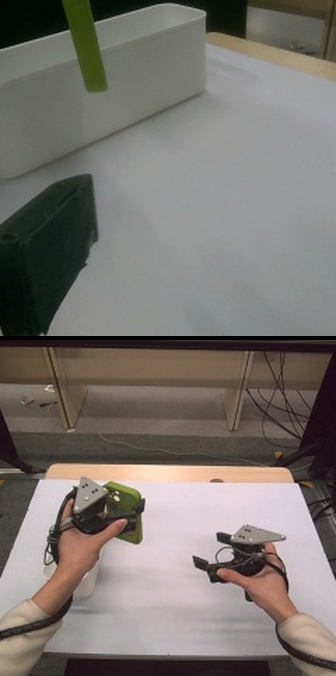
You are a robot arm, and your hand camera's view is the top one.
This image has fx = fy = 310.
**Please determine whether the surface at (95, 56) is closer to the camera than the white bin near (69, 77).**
Yep

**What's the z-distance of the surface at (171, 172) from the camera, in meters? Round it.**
0.29 meters

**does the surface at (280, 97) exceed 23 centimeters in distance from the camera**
Yep

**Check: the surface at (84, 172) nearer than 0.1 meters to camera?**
Nope

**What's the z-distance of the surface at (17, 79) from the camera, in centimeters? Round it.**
27 centimeters

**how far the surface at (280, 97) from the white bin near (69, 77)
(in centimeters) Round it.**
24 centimeters

